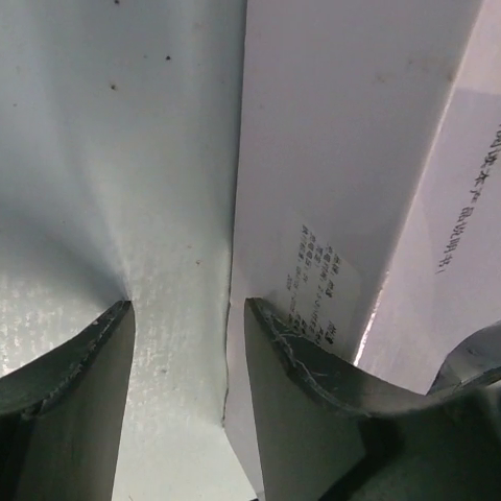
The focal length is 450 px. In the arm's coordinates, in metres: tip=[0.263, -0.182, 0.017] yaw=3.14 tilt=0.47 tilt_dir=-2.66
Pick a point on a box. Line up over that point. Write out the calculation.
Box: at (435, 167)
Where the gripper would land: (174, 289)
Error right in the picture ≈ 0.025 m
Error up in the picture ≈ 0.070 m
Picture right, in the arm's axes = (cos(yaw), sin(yaw)) = (cos(3.14), sin(3.14)) = (-1.000, 0.002)
Picture up, in the arm's axes = (-sin(yaw), cos(yaw)) = (-0.002, -1.000)
Move = error right × picture right + error up × picture up = 0.025 × (-1.000, 0.002) + 0.070 × (-0.002, -1.000) = (-0.025, -0.070) m
New position = tip + move = (0.263, -0.182) + (-0.025, -0.070) = (0.238, -0.252) m
Length of the move = √((-0.025)² + (-0.070)²) = 0.074 m
Already lined up (within 0.02 m)? 0.074 ≥ 0.02, so no
